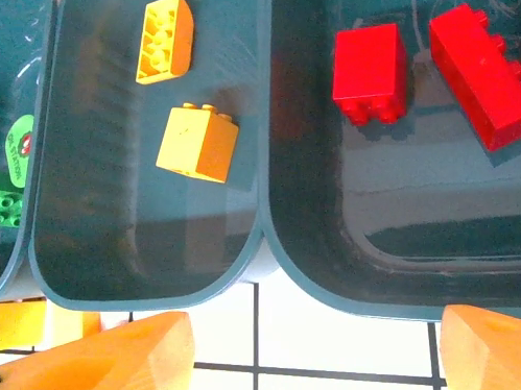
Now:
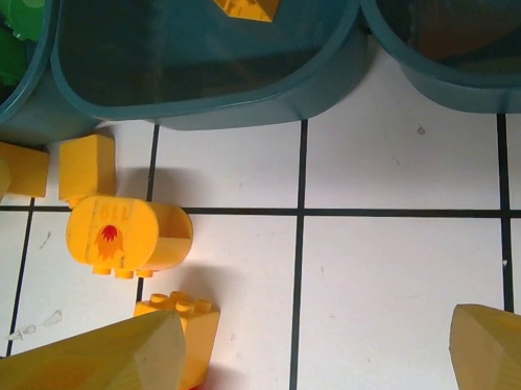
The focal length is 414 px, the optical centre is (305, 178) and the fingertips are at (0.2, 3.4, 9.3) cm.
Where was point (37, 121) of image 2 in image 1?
[26, 291]
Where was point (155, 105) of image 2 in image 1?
[117, 302]
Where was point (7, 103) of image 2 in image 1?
out of view
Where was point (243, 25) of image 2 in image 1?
[202, 185]
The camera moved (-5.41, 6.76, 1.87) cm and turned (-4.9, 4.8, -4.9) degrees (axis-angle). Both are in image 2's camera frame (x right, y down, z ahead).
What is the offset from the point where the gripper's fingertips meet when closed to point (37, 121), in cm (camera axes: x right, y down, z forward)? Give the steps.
Match in image 1: (26, 291)
Lens distortion: small
Corrected for the turn = (26, 291) rotated by (4.9, -4.8, 4.9) degrees = (-30, 233)
Disparity in y = 233 - 121 = 112 px
Pixels from centre = 233 - 178 = 55 px
Depth = (focal length * move down - pixels from centre * move ahead) / disparity = (414 * 6.76 - 55 * 1.87) / 112 = (2798.64 - 102.85) / 112 = 2695.79 / 112 = 24.1 cm
Right of the camera: about -15.8 cm
Down from the camera: about -3.4 cm
From the fingertips = (right, down, depth) - fingertips = (-15.8, -3.4, 24.1) - (0.2, 3.4, 9.3) = (-16.0, -6.8, 14.8) cm
Between the fingers? no
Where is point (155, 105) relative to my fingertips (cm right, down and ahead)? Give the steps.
Match in image 1: (117, 302)
Lens distortion: small
Corrected for the turn = (117, 302) rotated by (4.9, -4.8, 4.9) degrees = (69, 251)
Disparity in y = 251 - 105 = 146 px
Pixels from centre = 251 - 178 = 73 px
Depth = (focal length * move down - pixels from centre * move ahead) / disparity = (414 * 6.76 - 73 * 1.87) / 146 = (2798.64 - 136.51) / 146 = 2662.13 / 146 = 18.2 cm
Right of the camera = (x - centre x) * depth / focal length = (155 - 305) * 18.2 / 414 = -6.6 cm
Down from the camera = (y - centre y) * depth / focal length = (105 - 178) * 18.2 / 414 = -3.2 cm
From the fingertips = (right, down, depth) - fingertips = (-6.6, -3.2, 18.2) - (0.2, 3.4, 9.3) = (-6.8, -6.6, 8.9) cm
Between the fingers? no
